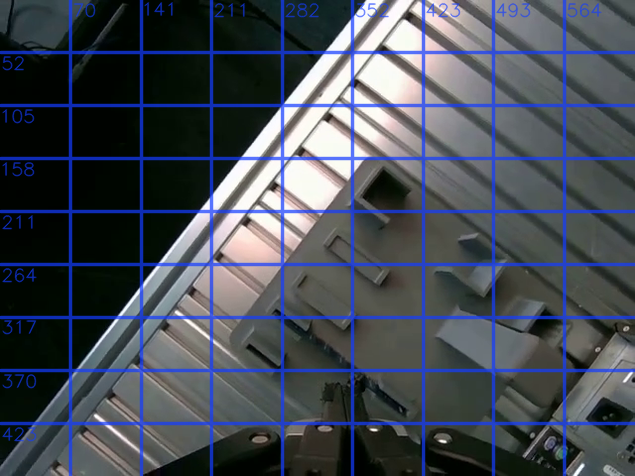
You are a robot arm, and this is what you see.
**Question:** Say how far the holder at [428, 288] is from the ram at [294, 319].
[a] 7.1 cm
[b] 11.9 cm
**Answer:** [b]

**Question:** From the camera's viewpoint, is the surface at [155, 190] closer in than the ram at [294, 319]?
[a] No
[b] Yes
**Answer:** [a]

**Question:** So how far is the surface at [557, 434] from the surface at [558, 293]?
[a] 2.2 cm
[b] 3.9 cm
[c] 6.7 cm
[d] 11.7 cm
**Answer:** [d]

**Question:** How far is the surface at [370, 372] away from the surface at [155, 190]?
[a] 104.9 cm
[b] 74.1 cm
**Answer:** [a]

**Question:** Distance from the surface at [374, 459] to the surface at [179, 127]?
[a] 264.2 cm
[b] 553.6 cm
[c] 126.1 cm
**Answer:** [c]

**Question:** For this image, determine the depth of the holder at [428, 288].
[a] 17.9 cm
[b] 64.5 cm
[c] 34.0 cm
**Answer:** [c]

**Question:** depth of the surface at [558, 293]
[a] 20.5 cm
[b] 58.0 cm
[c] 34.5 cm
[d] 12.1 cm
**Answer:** [c]

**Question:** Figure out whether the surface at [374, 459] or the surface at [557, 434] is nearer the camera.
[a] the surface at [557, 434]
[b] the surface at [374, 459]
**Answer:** [b]

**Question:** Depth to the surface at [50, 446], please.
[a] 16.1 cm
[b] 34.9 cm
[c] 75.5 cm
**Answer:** [b]

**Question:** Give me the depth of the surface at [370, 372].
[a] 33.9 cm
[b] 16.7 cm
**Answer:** [a]

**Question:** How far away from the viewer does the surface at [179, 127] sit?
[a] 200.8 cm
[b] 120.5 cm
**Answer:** [b]

